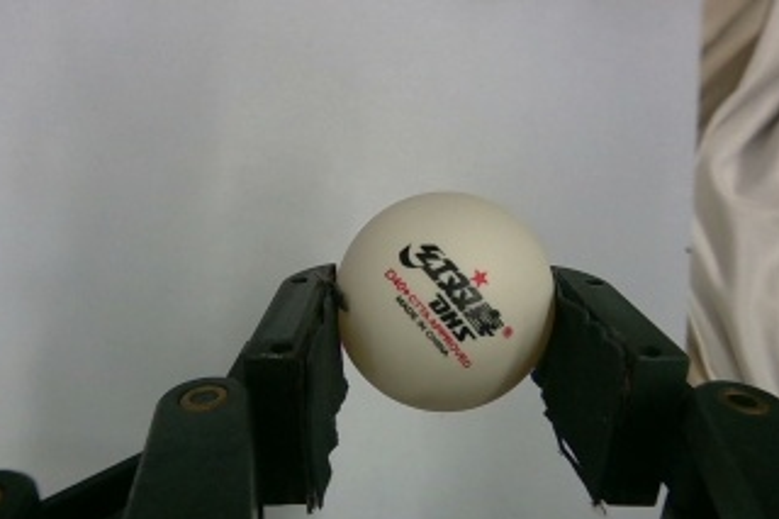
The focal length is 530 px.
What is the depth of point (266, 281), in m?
0.21
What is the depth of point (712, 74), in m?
0.30
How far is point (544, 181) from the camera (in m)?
0.23
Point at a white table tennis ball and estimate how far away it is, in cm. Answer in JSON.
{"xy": [458, 347], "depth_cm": 8.7}
